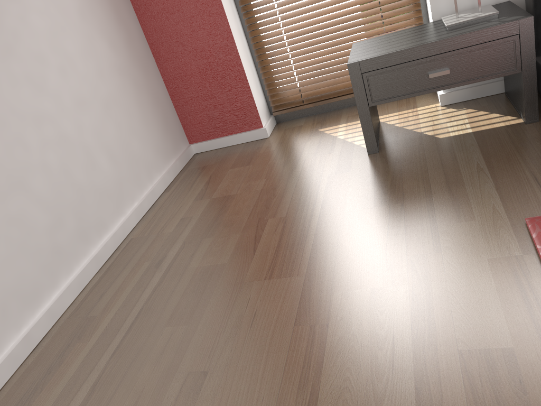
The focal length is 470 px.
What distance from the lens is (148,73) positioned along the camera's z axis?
2.61 metres

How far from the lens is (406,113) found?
2.44 m

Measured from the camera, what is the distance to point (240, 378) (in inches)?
47.1

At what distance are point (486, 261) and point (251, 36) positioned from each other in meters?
1.92

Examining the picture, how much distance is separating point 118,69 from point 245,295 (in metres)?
1.46

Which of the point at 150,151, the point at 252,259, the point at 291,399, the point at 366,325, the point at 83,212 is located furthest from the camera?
the point at 150,151

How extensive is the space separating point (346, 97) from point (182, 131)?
1.01 meters

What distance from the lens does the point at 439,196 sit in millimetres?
1652

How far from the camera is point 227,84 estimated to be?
2684mm

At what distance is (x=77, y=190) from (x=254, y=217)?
2.43ft

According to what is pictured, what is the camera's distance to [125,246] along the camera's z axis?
2.09 m

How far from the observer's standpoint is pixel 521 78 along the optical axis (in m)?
1.86

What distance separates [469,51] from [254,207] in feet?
3.49

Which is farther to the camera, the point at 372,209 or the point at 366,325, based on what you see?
the point at 372,209

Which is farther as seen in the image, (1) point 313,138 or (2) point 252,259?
(1) point 313,138

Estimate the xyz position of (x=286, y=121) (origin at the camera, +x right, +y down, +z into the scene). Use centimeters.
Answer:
(10, -51, 295)

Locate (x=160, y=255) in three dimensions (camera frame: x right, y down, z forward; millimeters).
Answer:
(-446, 214, 1908)

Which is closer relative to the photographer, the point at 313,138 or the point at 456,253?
the point at 456,253

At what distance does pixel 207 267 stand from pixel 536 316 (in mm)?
1054

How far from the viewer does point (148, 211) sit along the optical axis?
2.35 meters

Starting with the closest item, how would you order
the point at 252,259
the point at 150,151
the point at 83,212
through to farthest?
the point at 252,259
the point at 83,212
the point at 150,151

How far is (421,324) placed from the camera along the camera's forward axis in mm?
1172

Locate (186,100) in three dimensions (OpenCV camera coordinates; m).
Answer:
(-0.50, -0.61, 2.79)
